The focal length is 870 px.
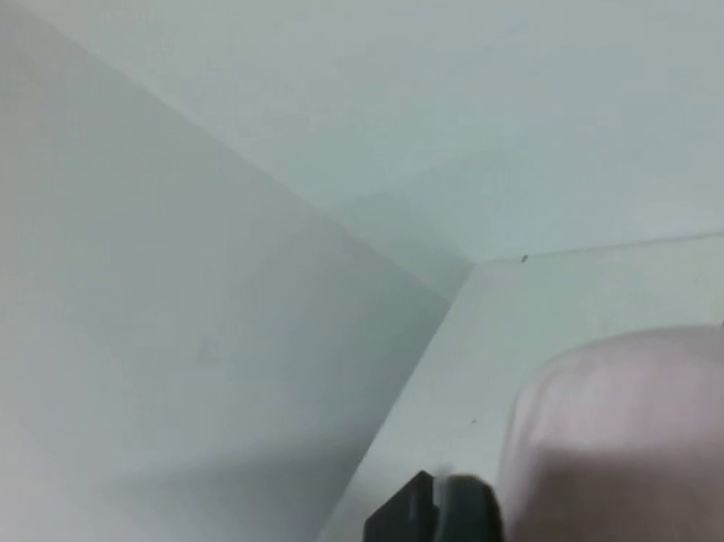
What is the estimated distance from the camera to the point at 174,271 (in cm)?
112.4

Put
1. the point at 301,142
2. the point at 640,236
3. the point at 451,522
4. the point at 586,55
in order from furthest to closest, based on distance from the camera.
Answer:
the point at 301,142 → the point at 640,236 → the point at 586,55 → the point at 451,522

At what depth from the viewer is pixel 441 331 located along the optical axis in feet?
3.729

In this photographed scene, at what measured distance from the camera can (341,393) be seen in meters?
1.211

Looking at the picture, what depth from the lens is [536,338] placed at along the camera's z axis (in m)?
0.920

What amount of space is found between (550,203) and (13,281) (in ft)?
2.081

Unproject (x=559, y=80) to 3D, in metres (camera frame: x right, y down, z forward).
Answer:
(0.150, -0.145, 0.673)

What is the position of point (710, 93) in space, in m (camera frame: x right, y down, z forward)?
(0.237, -0.121, 0.601)

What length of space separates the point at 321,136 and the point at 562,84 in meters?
0.369

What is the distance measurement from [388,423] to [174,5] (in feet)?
1.852

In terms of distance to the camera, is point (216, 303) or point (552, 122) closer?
point (552, 122)

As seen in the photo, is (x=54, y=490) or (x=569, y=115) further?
(x=54, y=490)

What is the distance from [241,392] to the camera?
3.801ft

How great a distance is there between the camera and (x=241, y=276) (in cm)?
115.7

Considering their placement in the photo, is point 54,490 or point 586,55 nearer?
point 586,55

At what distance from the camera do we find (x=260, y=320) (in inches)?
45.95

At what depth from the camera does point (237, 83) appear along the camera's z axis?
969mm

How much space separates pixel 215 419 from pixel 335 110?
462 millimetres

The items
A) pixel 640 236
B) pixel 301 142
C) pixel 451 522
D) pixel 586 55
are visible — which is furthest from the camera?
pixel 301 142

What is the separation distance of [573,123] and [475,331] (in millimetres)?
388

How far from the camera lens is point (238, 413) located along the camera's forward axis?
1.158m

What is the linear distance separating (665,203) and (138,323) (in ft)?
2.158

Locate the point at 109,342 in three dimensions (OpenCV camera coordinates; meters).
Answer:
(-0.313, 0.090, 1.095)
